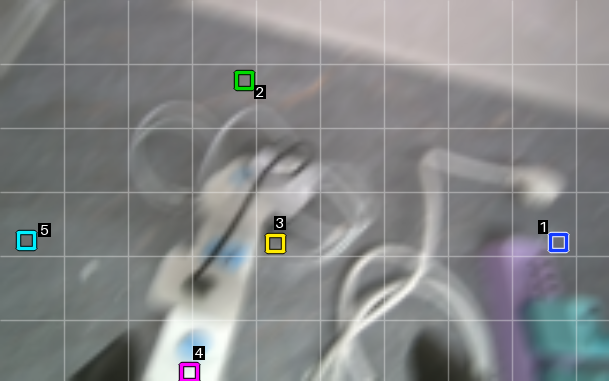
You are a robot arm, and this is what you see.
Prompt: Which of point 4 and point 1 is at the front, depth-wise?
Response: I'd say point 4.

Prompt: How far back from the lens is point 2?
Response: Depth: 13.7 inches.

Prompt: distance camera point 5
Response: 8.7 inches or so.

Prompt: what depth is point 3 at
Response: Depth: 10.8 inches.

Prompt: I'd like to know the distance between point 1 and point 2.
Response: My estimate is 16.7 inches.

